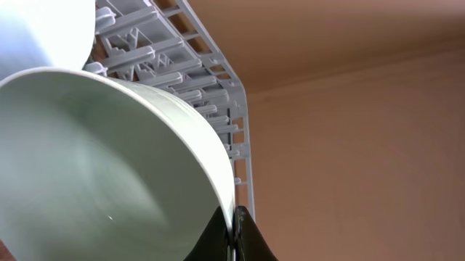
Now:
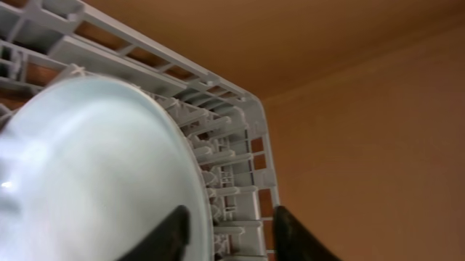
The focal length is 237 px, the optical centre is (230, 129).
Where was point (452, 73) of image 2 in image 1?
[377, 95]
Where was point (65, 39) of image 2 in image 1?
out of view
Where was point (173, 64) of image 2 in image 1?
[198, 35]
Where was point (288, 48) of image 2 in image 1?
[275, 50]
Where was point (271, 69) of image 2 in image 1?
[256, 66]
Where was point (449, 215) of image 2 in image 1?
[365, 194]
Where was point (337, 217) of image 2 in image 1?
[288, 195]
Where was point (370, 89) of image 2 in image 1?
[323, 98]
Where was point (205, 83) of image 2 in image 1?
[212, 60]
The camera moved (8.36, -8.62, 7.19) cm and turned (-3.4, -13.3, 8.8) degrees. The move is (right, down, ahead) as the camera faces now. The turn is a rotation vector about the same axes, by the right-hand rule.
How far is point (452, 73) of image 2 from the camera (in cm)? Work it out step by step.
Match in image 1: (377, 95)
Lens distortion: small
Without the rotation = (377, 95) rotated by (3.4, 13.3, -8.8) degrees = (460, 40)
Parallax in y = 40 − 73 = -33 px
Pixels from centre = 40 − 129 = -89 px
Depth = (focal length × move down − pixels from centre × move ahead) / parallax = (237 × (-8.62) − (-89) × 7.19) / (-33) = (-2042.94 − (-639.91)) / (-33) = -1403.03 / (-33) = 42.5 cm
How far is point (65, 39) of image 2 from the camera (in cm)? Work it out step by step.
Match in image 1: out of view, so can't triangulate
Estimated depth ≈ 21.9 cm
